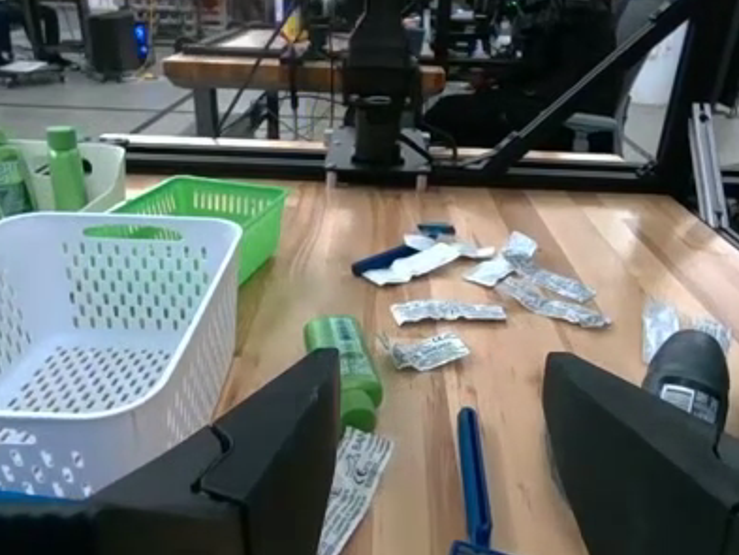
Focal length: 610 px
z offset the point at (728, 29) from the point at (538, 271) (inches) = 4.6
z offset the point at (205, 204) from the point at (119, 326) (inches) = 6.2
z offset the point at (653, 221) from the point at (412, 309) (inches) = 7.1
